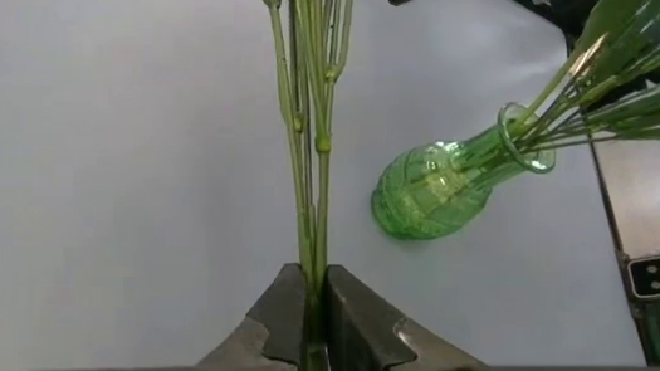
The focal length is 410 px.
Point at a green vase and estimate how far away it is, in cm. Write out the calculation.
Position in the image: (440, 179)
Opposite edges: (436, 142), (480, 210)
Apparent span = √((480 - 436)² + (210 - 142)²) = 81 px
Real span ≈ 5.9 cm
Distance from the camera = focal length · real span / apparent span = 410 · 5.9 / 81 = 29.9 cm
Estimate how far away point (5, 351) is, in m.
0.211
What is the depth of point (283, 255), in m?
0.300
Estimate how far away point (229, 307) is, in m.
0.269
